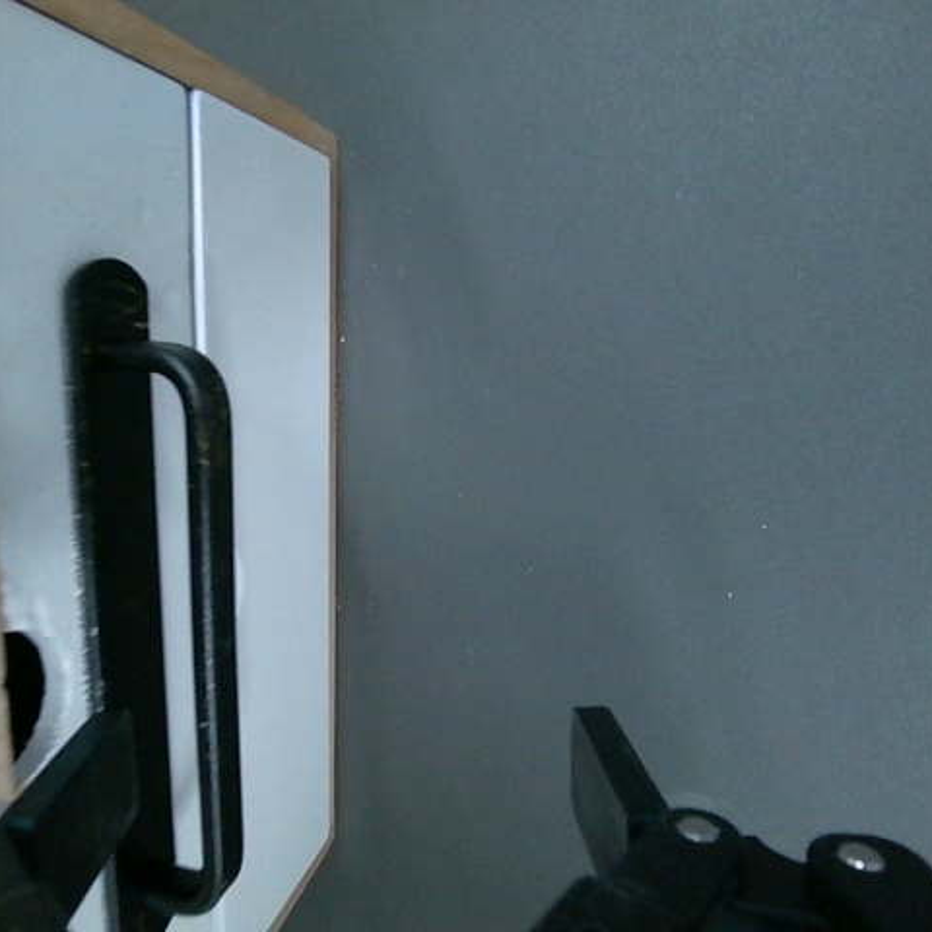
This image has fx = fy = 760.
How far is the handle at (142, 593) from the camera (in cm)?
19.8
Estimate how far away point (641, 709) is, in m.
0.333
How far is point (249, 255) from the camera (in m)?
0.258
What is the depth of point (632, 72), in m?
0.289
